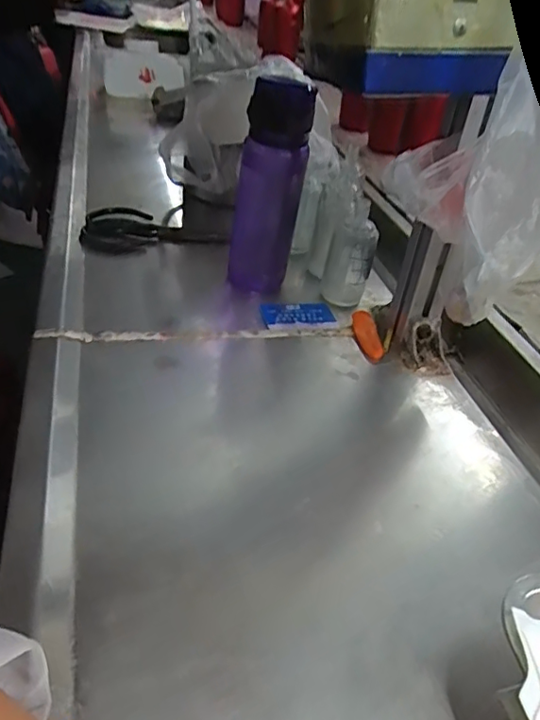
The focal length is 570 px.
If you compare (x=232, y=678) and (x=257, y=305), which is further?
(x=257, y=305)

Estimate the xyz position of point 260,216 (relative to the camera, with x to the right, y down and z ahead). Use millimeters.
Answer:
(-11, -162, 648)

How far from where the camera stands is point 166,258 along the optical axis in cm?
75.4

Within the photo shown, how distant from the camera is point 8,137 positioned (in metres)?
1.283

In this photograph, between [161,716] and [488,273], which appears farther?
[488,273]

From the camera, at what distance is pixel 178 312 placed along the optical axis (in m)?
0.660

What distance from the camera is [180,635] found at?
1.113 ft

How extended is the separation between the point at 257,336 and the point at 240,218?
0.518 ft

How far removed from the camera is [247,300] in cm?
68.7

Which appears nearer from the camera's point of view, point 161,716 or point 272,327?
point 161,716

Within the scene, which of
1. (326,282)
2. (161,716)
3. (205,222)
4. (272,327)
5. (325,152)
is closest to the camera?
(161,716)

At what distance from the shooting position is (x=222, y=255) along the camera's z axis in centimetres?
75.6

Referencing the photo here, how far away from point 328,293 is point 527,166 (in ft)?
1.123

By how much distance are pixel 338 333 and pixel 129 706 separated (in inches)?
16.60

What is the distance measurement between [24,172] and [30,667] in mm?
1271

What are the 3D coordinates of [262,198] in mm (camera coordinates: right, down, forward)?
(-8, -179, 637)

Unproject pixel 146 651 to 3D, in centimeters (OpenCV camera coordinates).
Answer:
(-7.1, 16.9, 33.2)

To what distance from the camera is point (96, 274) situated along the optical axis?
687 millimetres

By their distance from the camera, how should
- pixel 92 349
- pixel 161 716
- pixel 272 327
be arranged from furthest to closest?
pixel 272 327 → pixel 92 349 → pixel 161 716

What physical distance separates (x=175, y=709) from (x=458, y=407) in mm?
382

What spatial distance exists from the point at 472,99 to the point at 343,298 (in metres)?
0.278

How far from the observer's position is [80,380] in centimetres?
50.9

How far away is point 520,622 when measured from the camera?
0.994 feet
